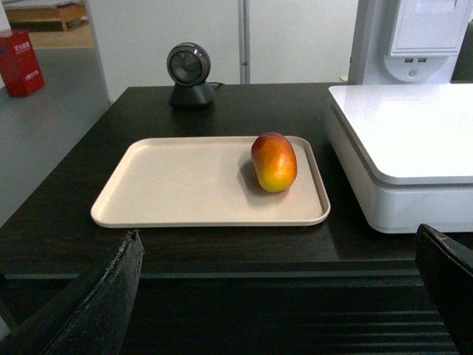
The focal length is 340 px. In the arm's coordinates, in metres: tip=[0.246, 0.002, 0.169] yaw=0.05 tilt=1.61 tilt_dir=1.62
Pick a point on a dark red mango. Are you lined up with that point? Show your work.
Dark red mango: at (273, 163)
Where the gripper would land if it went straight down: below the image
Error right in the image ~ 0.028 m
Error up in the image ~ 0.310 m
Image right, in the arm's axes = (cos(yaw), sin(yaw)) = (cos(0.05), sin(0.05)) = (0.999, 0.050)
Image up, in the arm's axes = (-sin(yaw), cos(yaw)) = (-0.050, 0.999)
Move = error right * image right + error up * image up = 0.028 * (0.999, 0.050) + 0.310 * (-0.050, 0.999) = (0.012, 0.311) m
Goal = tip + move = (0.246, 0.002) + (0.012, 0.311) = (0.258, 0.313) m
Length of the move = sqrt(0.012**2 + 0.311**2) = 0.311 m
Lined up (within 0.02 m)? 0.311 >= 0.02, so no
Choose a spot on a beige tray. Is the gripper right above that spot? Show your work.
Beige tray: at (180, 182)
Where the gripper would land if it went straight down: below the image
Error right in the image ~ -0.103 m
Error up in the image ~ 0.342 m
Image right, in the arm's axes = (cos(yaw), sin(yaw)) = (cos(0.05), sin(0.05)) = (0.999, 0.050)
Image up, in the arm's axes = (-sin(yaw), cos(yaw)) = (-0.050, 0.999)
Move = error right * image right + error up * image up = -0.103 * (0.999, 0.050) + 0.342 * (-0.050, 0.999) = (-0.120, 0.337) m
Goal = tip + move = (0.246, 0.002) + (-0.120, 0.337) = (0.126, 0.339) m
Length of the move = sqrt((-0.120)**2 + 0.337**2) = 0.358 m
Lined up (within 0.02 m)? 0.358 >= 0.02, so no
